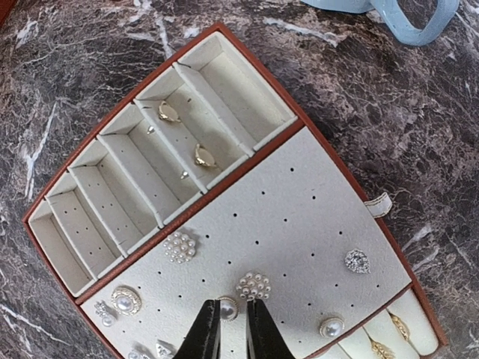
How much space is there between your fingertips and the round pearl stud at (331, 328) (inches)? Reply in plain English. From the fingertips, the distance to the round pearl stud at (331, 328) comes to 1.8 inches.
